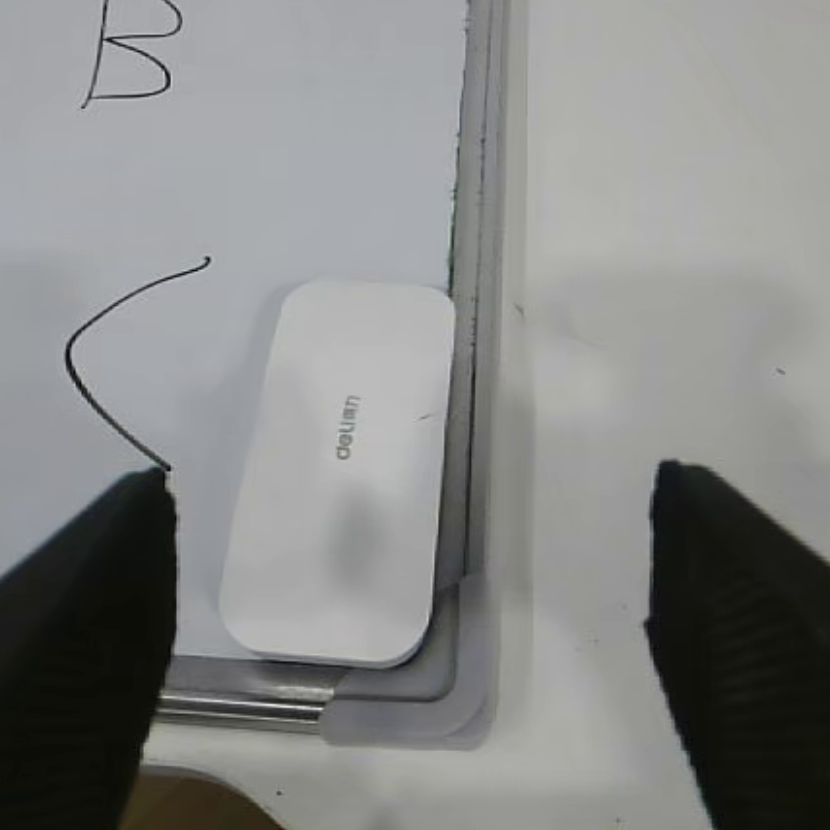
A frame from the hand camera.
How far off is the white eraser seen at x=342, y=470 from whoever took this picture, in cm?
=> 28.4 centimetres
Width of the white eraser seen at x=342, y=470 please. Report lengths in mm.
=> 59 millimetres
